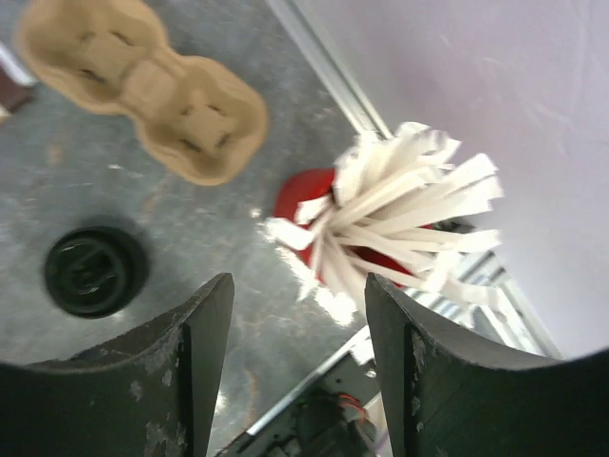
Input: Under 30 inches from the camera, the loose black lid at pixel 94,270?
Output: yes
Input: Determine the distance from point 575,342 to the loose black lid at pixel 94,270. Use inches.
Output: 22.0 inches
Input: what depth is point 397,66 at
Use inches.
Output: 15.0 inches
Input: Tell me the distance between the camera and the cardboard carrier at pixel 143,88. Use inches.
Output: 12.8 inches
